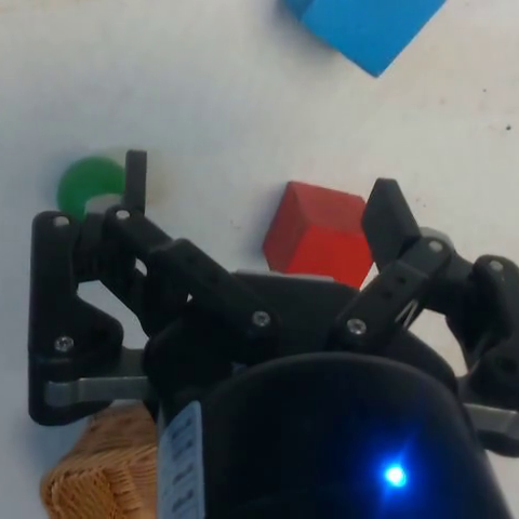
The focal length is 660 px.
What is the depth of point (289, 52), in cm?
35.1
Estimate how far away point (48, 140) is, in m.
0.37
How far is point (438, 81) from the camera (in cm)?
36.7
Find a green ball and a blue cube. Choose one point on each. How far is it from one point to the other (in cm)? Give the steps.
Green ball: pixel (92, 177), depth: about 35.2 cm
Blue cube: pixel (370, 31), depth: about 29.5 cm
Gap in the image plane: about 14.3 cm
Depth gap = 35.2 - 29.5 = 5.7 cm
Straight-line distance = sqrt(gap in the image plane^2 + depth gap^2) = sqrt(14.3^2 + 5.7^2) = 15.4 cm
